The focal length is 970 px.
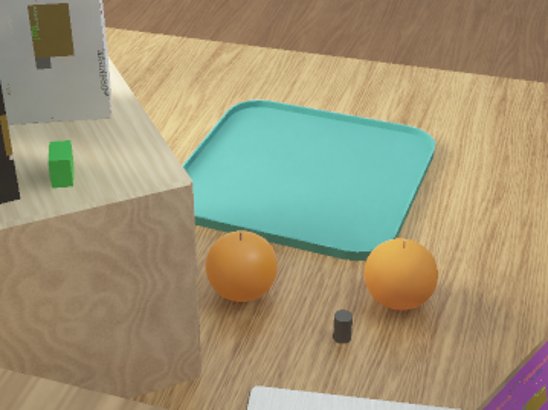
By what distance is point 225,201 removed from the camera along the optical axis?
49.57 inches

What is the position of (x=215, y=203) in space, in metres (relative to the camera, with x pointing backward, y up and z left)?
(-1.256, 0.002, 0.075)

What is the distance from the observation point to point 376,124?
141.3cm

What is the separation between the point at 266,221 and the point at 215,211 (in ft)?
0.22

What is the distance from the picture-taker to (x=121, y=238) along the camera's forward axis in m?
0.87

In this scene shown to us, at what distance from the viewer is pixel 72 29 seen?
90.2 centimetres

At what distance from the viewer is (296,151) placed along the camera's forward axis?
4.464ft

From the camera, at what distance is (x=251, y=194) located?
1274 millimetres

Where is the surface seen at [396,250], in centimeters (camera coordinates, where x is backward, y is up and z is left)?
(-106.4, -4.9, -13.1)

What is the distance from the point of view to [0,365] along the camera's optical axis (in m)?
0.89

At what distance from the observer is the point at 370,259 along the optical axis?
107.8cm

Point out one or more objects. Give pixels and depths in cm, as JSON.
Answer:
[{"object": "block", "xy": [61, 163], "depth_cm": 84.7}, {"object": "tray", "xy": [309, 177], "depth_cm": 130.7}, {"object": "cap", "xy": [342, 326], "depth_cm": 103.5}]
